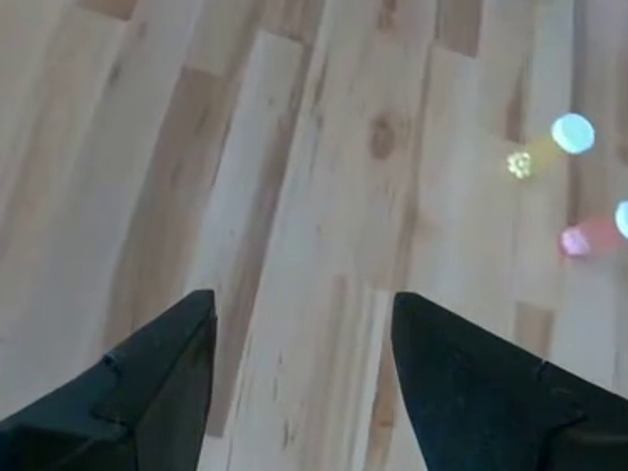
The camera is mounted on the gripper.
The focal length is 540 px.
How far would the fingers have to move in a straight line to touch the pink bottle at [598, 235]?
roughly 34.7 cm
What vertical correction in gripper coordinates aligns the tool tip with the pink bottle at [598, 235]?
down by 8.0 cm
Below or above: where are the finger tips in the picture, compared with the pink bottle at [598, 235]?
below
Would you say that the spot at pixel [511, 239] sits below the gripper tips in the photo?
no
